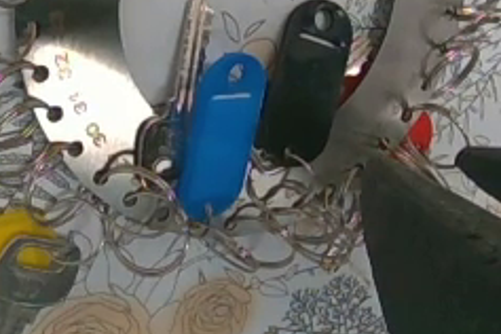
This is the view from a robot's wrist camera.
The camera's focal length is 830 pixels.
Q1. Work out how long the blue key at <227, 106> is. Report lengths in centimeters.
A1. 5

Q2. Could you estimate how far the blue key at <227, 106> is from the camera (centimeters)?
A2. 22

